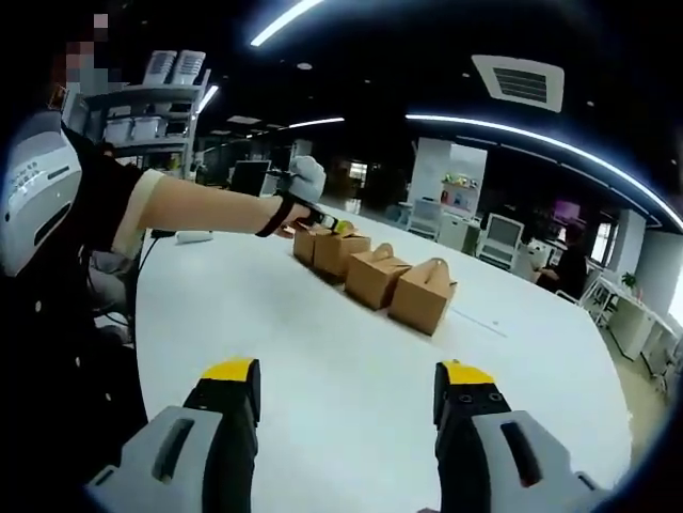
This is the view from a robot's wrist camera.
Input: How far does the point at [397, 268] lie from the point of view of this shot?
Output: About 429 mm
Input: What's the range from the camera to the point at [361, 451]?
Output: About 166 mm
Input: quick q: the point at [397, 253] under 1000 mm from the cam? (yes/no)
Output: Yes
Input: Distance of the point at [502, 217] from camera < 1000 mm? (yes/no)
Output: No
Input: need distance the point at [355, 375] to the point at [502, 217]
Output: About 2511 mm
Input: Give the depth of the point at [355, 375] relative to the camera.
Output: About 271 mm
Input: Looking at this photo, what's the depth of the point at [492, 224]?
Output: About 2121 mm
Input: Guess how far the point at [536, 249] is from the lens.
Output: About 2105 mm
